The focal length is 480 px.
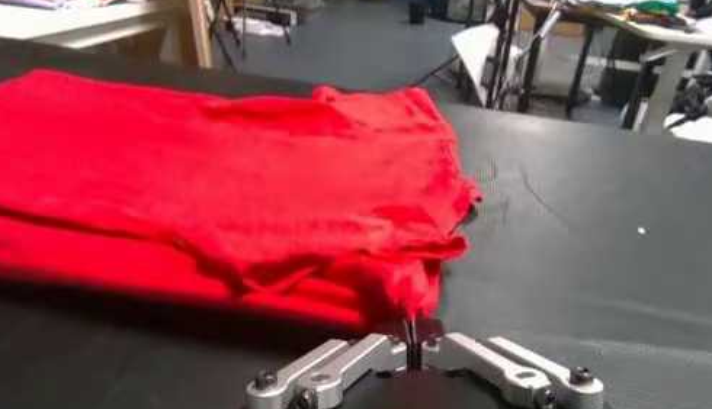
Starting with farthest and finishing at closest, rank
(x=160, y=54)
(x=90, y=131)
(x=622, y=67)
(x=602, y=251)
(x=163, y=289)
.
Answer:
1. (x=622, y=67)
2. (x=160, y=54)
3. (x=90, y=131)
4. (x=602, y=251)
5. (x=163, y=289)

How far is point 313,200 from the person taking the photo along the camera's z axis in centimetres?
35.9

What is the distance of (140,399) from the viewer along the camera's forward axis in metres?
0.224

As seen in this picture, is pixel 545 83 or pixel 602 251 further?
pixel 545 83

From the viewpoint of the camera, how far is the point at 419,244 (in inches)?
11.49

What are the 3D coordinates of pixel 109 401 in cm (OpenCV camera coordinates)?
(-11.3, 9.0, 22.3)

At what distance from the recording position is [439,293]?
29.4 cm

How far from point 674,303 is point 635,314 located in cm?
3.4

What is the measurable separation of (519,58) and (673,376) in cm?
321.2

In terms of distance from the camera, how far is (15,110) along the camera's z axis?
1.570 feet

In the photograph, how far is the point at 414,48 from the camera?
4424 millimetres

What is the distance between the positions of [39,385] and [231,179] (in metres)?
0.194

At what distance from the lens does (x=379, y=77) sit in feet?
11.709

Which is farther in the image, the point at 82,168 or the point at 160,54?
the point at 160,54

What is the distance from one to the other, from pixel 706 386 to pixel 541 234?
14.6 centimetres

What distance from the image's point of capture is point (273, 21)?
15.761 ft

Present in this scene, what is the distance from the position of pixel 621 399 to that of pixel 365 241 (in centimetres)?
15.8

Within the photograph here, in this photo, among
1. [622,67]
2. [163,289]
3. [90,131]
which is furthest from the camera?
[622,67]

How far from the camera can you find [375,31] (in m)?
5.010

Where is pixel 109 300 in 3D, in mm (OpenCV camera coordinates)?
(-140, 55, 279)

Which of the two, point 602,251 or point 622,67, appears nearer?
point 602,251

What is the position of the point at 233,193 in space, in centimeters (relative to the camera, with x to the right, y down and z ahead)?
(-9.1, -0.8, 36.3)

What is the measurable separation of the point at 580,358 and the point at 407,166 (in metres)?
0.221
